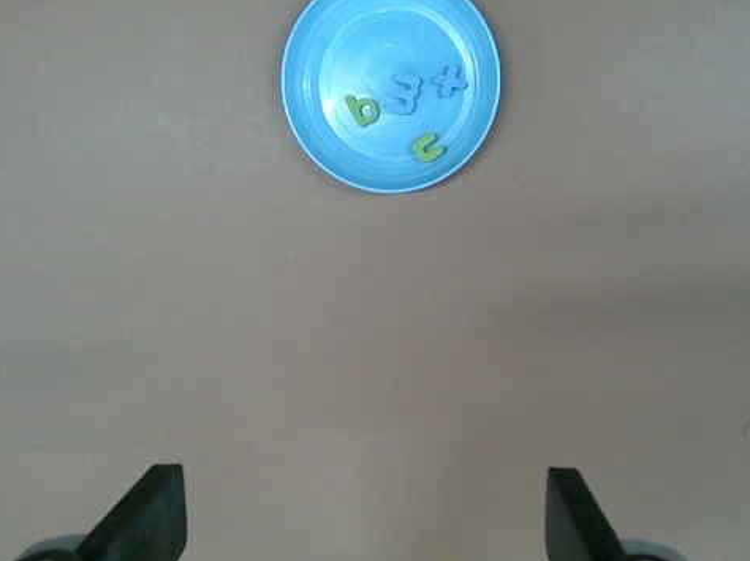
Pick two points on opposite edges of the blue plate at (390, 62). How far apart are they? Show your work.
Physical size ~ 19.8 cm
Opposite edges: (282, 79), (499, 79)
Apparent size = 499 - 282 = 217 px
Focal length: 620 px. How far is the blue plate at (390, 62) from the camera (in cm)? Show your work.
Distance from the camera = focal length * physical size / apparent size = 620 * 19.8 / 217 = 56.6 cm
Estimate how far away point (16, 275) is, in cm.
63.0
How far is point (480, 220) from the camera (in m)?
0.600
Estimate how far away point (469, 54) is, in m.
0.561
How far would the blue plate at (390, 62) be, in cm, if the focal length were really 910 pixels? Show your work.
Distance from the camera = focal length * physical size / apparent size = 910 * 19.8 / 217 = 83.0 cm
